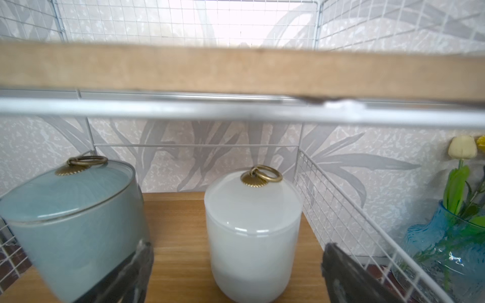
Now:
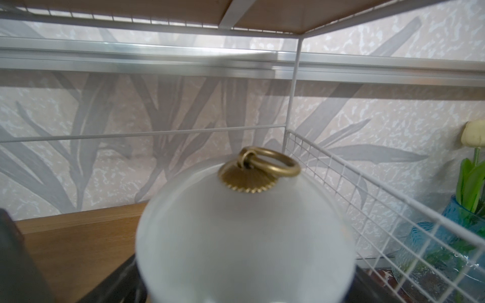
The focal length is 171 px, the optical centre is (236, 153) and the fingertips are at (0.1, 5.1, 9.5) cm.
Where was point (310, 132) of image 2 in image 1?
[314, 143]
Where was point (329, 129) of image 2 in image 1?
[329, 140]
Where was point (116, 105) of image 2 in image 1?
[172, 120]
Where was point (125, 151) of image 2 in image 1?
[174, 152]
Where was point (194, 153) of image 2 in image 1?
[223, 155]
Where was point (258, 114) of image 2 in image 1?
[271, 127]
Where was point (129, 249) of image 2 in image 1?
[185, 218]
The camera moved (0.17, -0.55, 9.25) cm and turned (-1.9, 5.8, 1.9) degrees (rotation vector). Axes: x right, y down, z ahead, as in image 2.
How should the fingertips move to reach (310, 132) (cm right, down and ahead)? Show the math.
Same point in image 1: (314, 143)
Lens distortion: small, but non-square pixels can throw off triangulation
Depth ≈ 29.2 cm
Right of the camera ≈ 12.7 cm
Down from the camera ≈ -3.2 cm
From the fingertips = (right, down, depth) - fingertips = (12.7, -3.2, 29.2) - (0.1, 5.1, 9.5) = (12.6, -8.3, 19.7) cm
Would closing now pinch that exact spot? no
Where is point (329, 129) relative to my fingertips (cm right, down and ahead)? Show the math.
Same point in image 1: (329, 140)
Lens distortion: small
Corrected for the turn = (329, 140) rotated by (1.9, -5.8, -1.9) degrees = (307, 132)
Shift in x = 307 - 329 = -22 px
Pixels from centre = 307 - 236 = 71 px
Depth = (focal length × move right - pixels from centre × move ahead) / shift = (171 × 0.17 - 71 × 9.25) / (-22) = (29.07 - 656.75) / (-22) = -627.68 / (-22) = 28.5 cm
Right of the camera ≈ 15.4 cm
Down from the camera ≈ -3.7 cm
From the fingertips = (right, down, depth) - fingertips = (15.4, -3.7, 28.5) - (0.1, 5.1, 9.5) = (15.3, -8.8, 19.0) cm
Would closing now pinch that exact spot? no
